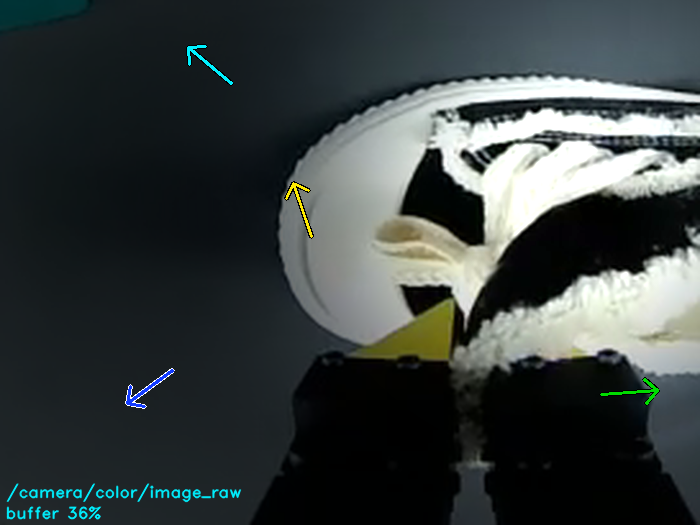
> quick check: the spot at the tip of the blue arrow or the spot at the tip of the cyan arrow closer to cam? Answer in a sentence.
From the camera's viewpoint, the closer of the spot at the tip of the blue arrow and the spot at the tip of the cyan arrow is the spot at the tip of the cyan arrow.
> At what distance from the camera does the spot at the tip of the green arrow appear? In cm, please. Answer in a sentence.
The spot at the tip of the green arrow sits 22 cm from the camera.
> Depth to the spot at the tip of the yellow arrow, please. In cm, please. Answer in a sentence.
In camera coordinates, the spot at the tip of the yellow arrow has a depth of 20 cm.
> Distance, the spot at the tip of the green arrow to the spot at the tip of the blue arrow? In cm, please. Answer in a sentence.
The 3D distance between the spot at the tip of the green arrow and the spot at the tip of the blue arrow comes to 27 cm.
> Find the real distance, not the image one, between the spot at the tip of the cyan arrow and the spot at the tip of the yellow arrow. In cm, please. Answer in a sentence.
Measured point to point, the spot at the tip of the cyan arrow and the spot at the tip of the yellow arrow are 8 cm apart.
